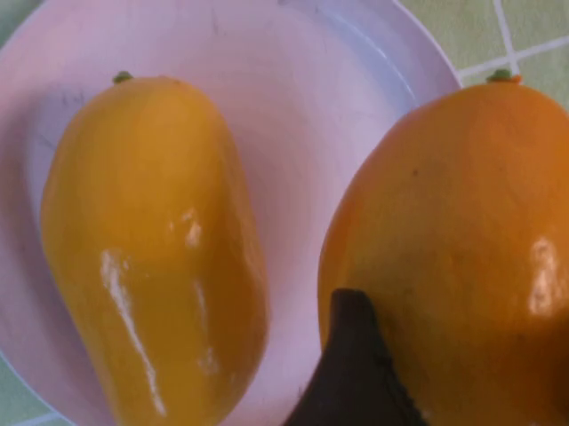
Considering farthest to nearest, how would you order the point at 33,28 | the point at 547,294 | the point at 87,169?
the point at 33,28
the point at 87,169
the point at 547,294

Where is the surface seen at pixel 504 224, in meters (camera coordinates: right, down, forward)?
(0.039, 0.001, 0.095)

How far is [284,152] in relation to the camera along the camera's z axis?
0.694ft

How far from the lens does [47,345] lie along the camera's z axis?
20.4cm

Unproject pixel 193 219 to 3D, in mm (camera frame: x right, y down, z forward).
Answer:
(-23, 0, 138)

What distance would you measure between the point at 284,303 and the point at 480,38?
129mm

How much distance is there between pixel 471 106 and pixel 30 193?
16.9 centimetres

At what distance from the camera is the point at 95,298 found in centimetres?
13.5

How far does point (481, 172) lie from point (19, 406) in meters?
0.205

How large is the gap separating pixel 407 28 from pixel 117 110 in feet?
0.357

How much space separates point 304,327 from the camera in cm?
21.7

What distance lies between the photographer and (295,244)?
21.4cm

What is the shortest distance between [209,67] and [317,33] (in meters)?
0.044

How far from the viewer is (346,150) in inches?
8.34

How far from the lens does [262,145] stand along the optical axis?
0.211 m

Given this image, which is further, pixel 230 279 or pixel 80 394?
pixel 80 394

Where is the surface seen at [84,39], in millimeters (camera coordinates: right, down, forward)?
(-73, -68, 203)

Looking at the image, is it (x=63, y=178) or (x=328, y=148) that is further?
(x=328, y=148)

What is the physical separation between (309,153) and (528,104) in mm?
110

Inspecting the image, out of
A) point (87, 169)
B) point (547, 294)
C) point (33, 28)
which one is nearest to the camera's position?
point (547, 294)

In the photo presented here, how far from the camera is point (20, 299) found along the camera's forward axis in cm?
20.5

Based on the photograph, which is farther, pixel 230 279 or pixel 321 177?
pixel 321 177

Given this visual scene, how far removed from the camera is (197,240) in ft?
0.453
